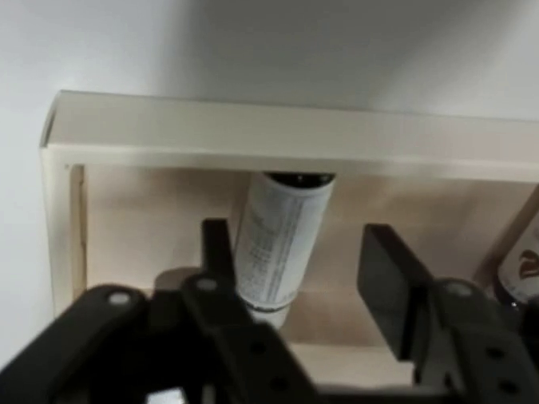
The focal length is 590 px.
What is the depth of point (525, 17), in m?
0.157
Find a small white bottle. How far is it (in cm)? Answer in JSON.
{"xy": [287, 200], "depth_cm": 16.4}
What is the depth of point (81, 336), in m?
0.106
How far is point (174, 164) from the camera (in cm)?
15.4
